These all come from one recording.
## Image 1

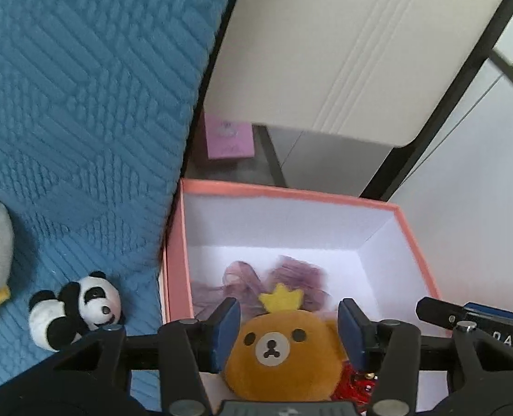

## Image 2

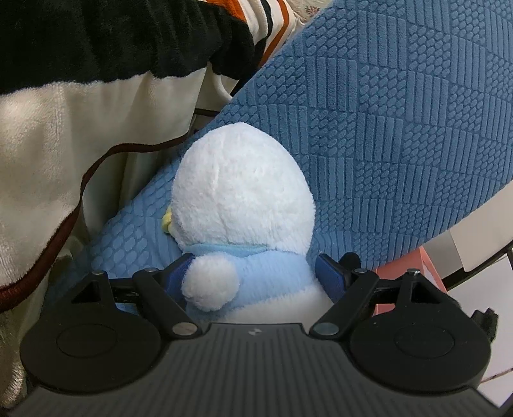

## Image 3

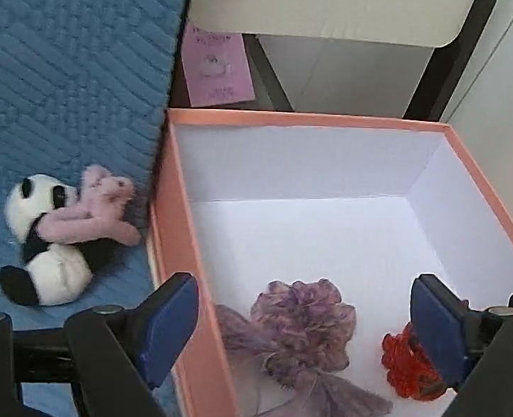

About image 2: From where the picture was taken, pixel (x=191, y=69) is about 182 mm away.
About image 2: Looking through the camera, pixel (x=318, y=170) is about 259 mm away.
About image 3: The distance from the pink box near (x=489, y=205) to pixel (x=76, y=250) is 410 mm.
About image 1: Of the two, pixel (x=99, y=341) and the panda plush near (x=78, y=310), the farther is the panda plush near (x=78, y=310).
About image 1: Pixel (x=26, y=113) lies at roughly 219 mm from the camera.
